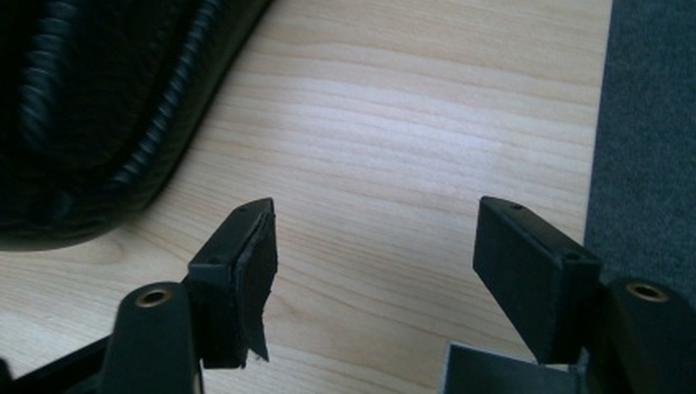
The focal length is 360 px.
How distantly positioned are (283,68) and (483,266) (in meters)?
0.136

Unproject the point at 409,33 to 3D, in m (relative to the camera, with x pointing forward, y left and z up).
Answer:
(0.178, -0.031, 0.082)

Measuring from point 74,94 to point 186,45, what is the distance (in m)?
0.049

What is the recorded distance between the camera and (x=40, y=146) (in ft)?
0.361

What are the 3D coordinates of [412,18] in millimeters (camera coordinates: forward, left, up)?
(181, -33, 90)

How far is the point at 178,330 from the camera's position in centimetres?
5.7

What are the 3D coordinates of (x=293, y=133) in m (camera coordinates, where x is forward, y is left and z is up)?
(0.166, 0.025, 0.029)

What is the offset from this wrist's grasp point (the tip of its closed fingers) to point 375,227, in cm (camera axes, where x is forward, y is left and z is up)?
(3.7, -0.3, -0.6)

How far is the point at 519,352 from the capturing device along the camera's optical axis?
5.14 inches

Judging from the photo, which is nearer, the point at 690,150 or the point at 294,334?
the point at 294,334

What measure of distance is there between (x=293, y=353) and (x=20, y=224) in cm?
10.0

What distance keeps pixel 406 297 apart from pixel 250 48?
5.68 inches

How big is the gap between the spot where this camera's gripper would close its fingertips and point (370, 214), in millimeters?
39

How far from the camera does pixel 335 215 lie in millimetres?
152

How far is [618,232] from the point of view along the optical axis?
2.607 feet

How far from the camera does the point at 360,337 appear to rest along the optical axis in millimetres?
137

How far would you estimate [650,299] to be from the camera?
0.062 metres

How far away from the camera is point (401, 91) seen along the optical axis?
0.552ft

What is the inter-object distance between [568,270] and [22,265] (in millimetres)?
208

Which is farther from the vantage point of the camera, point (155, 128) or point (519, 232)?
point (155, 128)

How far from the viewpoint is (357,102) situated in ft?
0.552

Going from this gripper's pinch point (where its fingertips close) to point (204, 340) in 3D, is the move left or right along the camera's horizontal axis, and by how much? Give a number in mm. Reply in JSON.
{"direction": "left", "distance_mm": 36}

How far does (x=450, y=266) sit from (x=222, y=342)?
0.098 meters

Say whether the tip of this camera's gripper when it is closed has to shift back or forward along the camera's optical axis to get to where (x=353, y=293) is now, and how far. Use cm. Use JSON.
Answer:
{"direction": "forward", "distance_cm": 3.0}

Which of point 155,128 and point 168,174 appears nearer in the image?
point 155,128

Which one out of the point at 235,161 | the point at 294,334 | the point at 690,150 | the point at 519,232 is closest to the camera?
the point at 519,232

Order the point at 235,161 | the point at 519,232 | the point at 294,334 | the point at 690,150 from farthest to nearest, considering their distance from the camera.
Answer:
the point at 690,150
the point at 235,161
the point at 294,334
the point at 519,232
